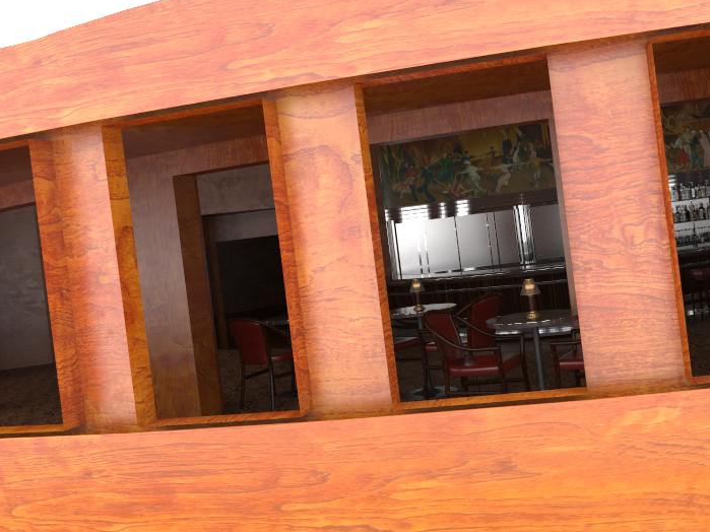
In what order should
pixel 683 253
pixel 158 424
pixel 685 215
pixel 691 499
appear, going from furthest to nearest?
pixel 685 215
pixel 683 253
pixel 158 424
pixel 691 499

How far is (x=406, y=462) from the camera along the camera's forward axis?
388 cm

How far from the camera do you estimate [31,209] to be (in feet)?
47.2

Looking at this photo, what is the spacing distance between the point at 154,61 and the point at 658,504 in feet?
9.54

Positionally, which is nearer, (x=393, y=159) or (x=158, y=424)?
(x=158, y=424)

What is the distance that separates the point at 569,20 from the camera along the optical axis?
3606mm

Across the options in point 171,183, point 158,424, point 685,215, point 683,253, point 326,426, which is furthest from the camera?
point 685,215

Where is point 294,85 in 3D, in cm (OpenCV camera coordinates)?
(-26, -78, 391)

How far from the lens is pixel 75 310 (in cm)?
464

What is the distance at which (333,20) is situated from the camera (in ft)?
12.6

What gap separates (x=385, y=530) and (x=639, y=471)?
1.11 meters

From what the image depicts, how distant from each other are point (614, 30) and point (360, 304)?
1.62 metres

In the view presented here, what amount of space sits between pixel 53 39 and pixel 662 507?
3438 millimetres

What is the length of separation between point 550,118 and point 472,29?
8.85 feet

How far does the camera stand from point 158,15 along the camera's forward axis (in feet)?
13.4

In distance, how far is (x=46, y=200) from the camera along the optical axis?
4545 millimetres

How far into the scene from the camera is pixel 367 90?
5.39 metres

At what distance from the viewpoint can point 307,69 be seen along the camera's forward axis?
12.8ft

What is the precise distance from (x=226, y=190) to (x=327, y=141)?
1112 cm

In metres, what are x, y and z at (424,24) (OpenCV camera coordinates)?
(0.29, -1.02, 3.75)

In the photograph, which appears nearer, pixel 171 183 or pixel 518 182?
pixel 171 183

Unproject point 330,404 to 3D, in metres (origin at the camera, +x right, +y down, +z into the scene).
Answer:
(-0.11, 0.64, 4.19)

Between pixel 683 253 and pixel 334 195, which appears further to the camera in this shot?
pixel 683 253
